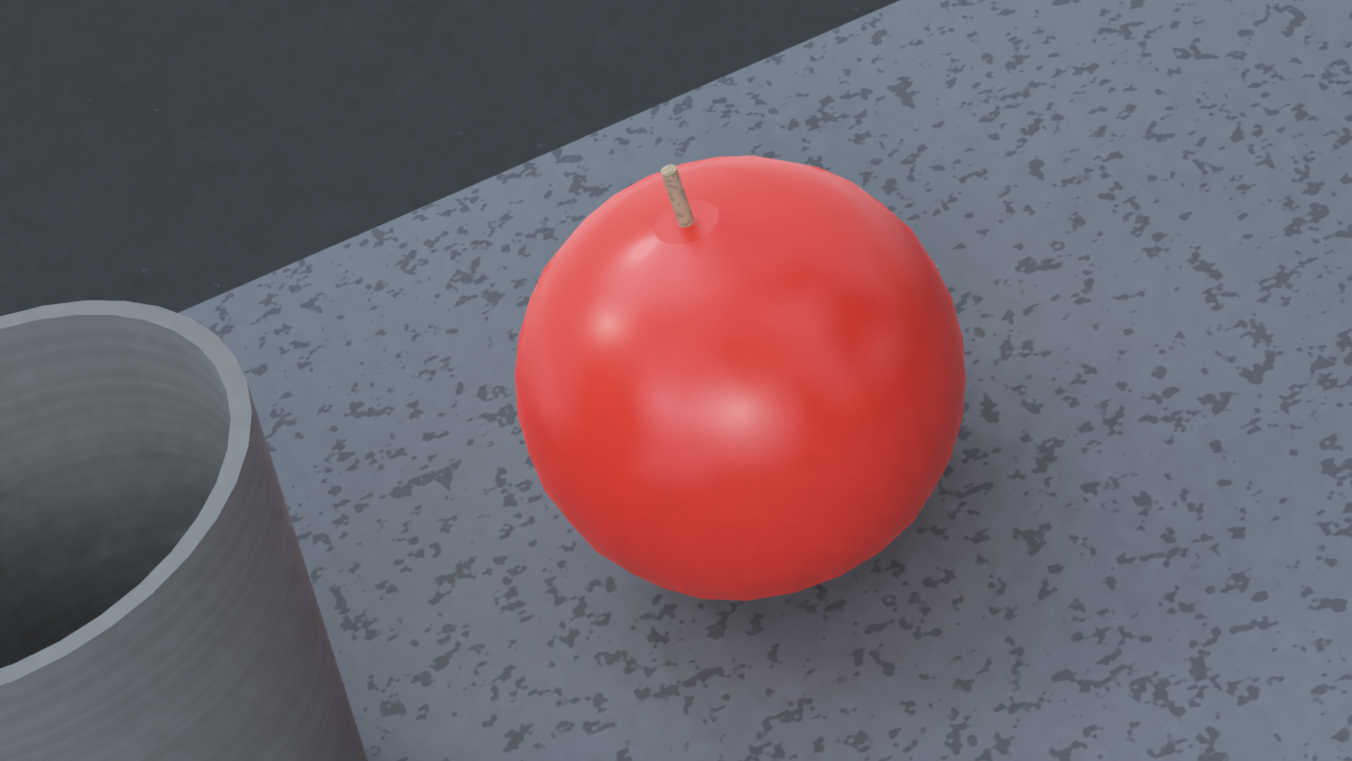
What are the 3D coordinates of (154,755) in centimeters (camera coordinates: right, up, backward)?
(-6.8, -4.9, -36.3)

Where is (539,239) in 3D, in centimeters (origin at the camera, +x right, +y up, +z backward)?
(-2.6, 2.7, -52.7)

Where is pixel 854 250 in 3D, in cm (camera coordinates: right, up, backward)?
(2.6, 1.9, -41.0)

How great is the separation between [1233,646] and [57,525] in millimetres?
177

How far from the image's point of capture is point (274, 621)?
0.374 metres

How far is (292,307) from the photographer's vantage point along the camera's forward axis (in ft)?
1.748

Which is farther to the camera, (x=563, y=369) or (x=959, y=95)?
(x=959, y=95)

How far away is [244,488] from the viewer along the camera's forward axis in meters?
0.362

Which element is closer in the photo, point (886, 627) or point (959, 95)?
point (886, 627)

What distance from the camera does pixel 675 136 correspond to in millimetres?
540

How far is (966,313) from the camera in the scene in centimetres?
48.0

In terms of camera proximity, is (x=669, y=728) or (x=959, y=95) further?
(x=959, y=95)

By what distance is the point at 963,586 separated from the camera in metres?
0.433

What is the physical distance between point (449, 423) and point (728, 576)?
0.096 m

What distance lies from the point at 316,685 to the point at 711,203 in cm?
9.3

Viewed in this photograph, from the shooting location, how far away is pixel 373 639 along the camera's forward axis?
0.460 meters

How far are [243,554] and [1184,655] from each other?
0.142 metres

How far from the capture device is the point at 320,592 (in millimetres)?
472

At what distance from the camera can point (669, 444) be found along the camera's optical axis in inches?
15.82

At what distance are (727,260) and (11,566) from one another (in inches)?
4.63

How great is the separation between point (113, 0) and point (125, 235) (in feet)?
1.204
